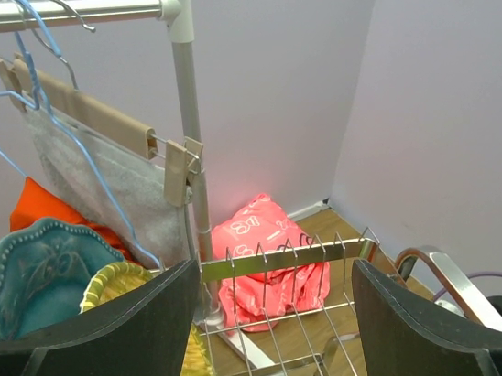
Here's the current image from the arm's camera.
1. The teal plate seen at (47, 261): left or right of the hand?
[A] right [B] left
B
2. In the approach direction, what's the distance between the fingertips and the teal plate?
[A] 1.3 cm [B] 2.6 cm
B
